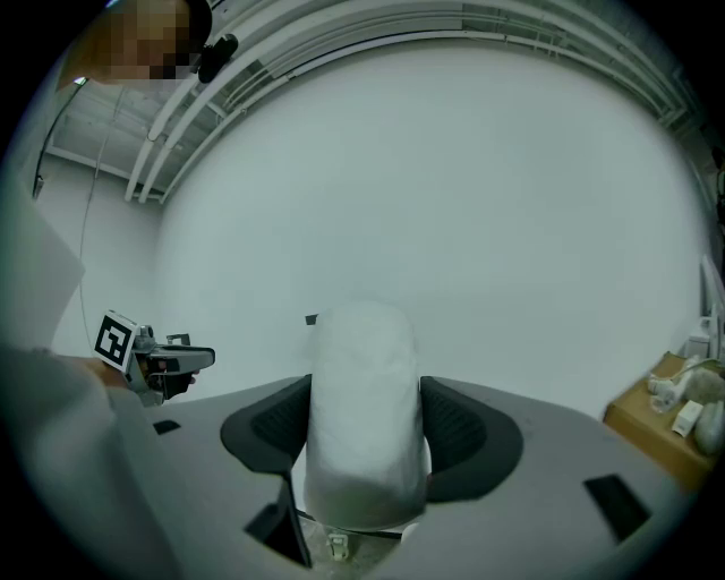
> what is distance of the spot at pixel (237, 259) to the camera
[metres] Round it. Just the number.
0.58
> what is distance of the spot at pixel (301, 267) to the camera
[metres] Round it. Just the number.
0.49
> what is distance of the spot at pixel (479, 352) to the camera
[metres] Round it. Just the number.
0.35
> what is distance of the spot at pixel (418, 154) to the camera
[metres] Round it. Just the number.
0.41
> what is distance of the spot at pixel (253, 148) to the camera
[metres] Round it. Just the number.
0.64
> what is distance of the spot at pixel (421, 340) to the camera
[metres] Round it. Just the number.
0.39
